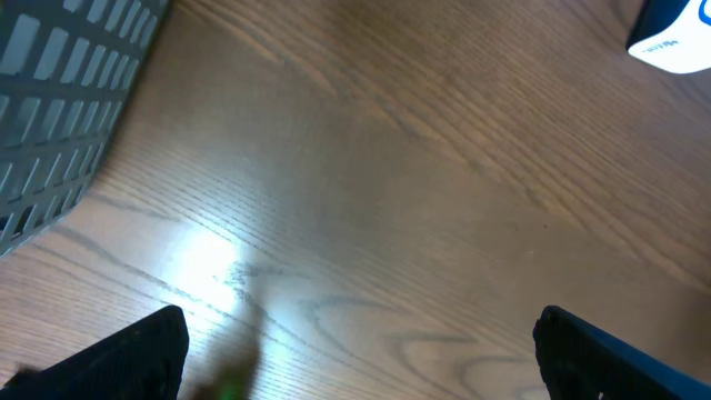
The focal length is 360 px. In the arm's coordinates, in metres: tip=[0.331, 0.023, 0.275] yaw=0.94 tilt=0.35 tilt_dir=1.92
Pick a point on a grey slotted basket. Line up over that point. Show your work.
Grey slotted basket: pixel (74, 42)
Where the gripper would land: (302, 186)
Error right in the picture ≈ -0.126 m
Error up in the picture ≈ 0.099 m
Picture right, in the arm's axes = (cos(yaw), sin(yaw)) = (cos(0.94), sin(0.94)) = (0.590, 0.808)
Picture up, in the arm's axes = (-sin(yaw), cos(yaw)) = (-0.808, 0.590)
Move = error right × picture right + error up × picture up = -0.126 × (0.590, 0.808) + 0.099 × (-0.808, 0.590) = (-0.154, -0.043) m
Goal = tip + move = (0.331, 0.023) + (-0.154, -0.043) = (0.177, -0.020) m
Length of the move = √((-0.154)² + (-0.043)²) = 0.160 m
Lined up before moving (within 0.02 m)? 0.160 ≥ 0.02, so no
